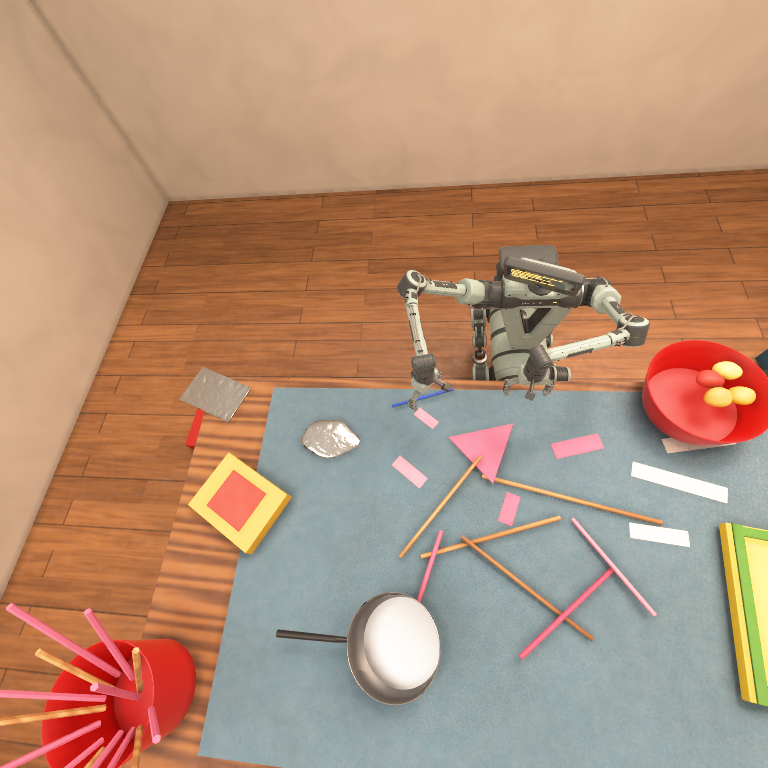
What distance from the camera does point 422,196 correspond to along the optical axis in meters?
3.294

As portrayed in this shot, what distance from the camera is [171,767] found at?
1274 millimetres

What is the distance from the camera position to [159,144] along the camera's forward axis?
3.160m

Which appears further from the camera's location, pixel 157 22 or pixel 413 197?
pixel 413 197

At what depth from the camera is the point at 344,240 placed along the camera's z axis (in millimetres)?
3179

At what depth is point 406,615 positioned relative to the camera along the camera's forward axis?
53.08 inches

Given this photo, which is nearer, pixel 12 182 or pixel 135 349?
pixel 12 182

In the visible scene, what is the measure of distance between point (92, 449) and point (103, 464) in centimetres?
14.7

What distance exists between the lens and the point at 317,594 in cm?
142.8

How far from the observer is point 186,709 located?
132.0cm

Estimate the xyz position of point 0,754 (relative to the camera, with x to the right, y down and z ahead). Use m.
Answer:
(-1.803, 1.742, 1.954)

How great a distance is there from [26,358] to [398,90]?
2.803m

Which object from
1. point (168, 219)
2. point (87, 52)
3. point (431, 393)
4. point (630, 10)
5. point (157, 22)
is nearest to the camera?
point (431, 393)

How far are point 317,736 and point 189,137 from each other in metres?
3.651

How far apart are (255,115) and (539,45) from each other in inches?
73.81

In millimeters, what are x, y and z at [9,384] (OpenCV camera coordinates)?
(-2081, 3, 2310)

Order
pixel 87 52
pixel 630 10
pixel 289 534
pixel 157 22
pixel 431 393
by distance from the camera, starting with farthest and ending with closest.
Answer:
1. pixel 87 52
2. pixel 157 22
3. pixel 630 10
4. pixel 431 393
5. pixel 289 534

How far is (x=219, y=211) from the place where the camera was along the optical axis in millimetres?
3501

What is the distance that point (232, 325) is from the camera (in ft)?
9.640

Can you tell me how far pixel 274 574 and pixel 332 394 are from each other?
28.19 inches

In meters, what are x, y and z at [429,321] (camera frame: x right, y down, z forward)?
(0.302, -0.414, 2.757)

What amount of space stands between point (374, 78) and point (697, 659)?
3.257 metres

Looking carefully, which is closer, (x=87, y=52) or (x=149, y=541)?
(x=149, y=541)
